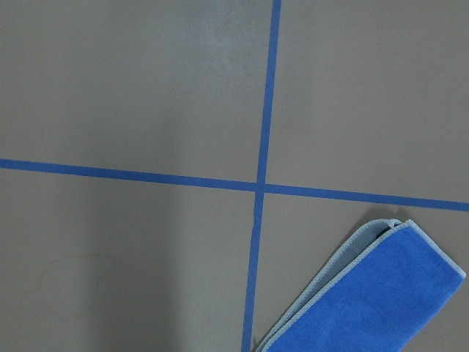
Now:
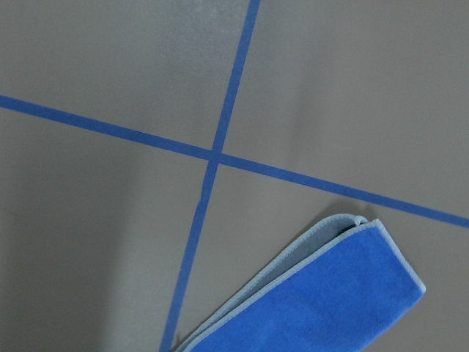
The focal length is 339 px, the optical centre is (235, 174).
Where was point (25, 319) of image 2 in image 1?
[132, 340]
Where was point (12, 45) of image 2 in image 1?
[91, 128]
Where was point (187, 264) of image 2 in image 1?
[252, 280]
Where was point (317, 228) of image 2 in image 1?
[357, 234]
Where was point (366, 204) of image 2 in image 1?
[398, 208]
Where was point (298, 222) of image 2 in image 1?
[340, 231]
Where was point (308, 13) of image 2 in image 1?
[319, 53]
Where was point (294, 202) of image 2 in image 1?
[333, 215]
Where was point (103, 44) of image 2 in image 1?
[158, 113]
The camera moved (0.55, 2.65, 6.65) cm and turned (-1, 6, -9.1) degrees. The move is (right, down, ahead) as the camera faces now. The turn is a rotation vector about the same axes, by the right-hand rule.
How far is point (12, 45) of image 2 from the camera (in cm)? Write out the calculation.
Same point in image 1: (91, 128)
Lens distortion: small
Without the rotation = (91, 128) rotated by (1, -6, 9.1) degrees = (57, 93)
Disparity in y = 93 - 45 = 48 px
Pixels from centre = 93 - 174 = -81 px
Depth = (focal length * move down - pixels from centre * move ahead) / disparity = (339 * 2.65 - (-81) * 6.65) / 48 = (898.35 - (-538.65)) / 48 = 1437 / 48 = 29.9 cm
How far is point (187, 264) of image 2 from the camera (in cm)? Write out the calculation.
Same point in image 1: (252, 280)
Lens distortion: small
Without the rotation = (252, 280) rotated by (1, -6, 9.1) degrees = (200, 272)
Disparity in x = 200 - 187 = 13 px
Pixels from centre = 200 - 235 = -35 px
Depth = (focal length * move right - pixels from centre * move ahead) / disparity = (339 * 0.55 - (-35) * 6.65) / 13 = (186.45 - (-232.75)) / 13 = 419.2 / 13 = 32.2 cm
